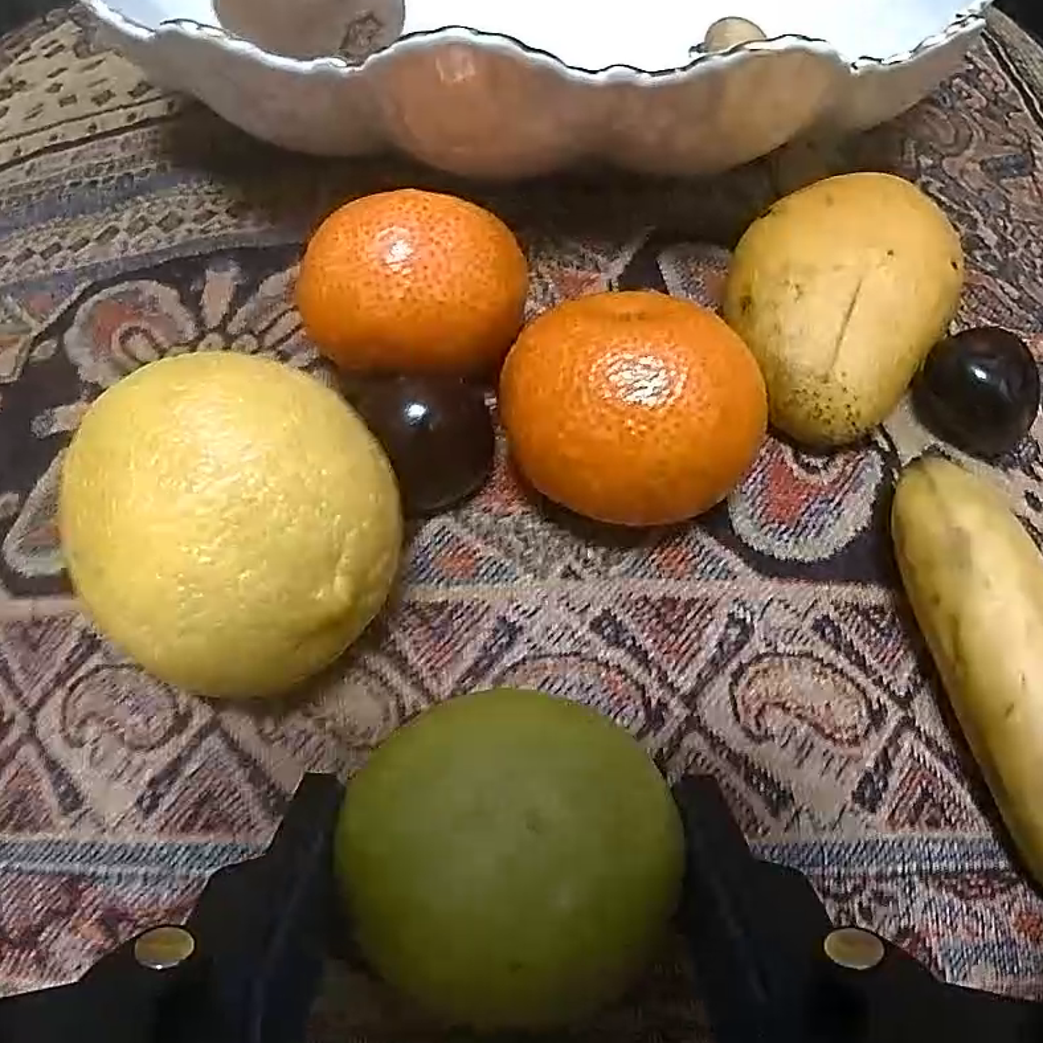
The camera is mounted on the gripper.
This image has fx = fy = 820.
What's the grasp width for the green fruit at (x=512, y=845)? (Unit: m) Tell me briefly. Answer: 0.044 meters, roughly.
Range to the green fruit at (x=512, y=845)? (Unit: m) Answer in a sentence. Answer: That's 0.090 meters.
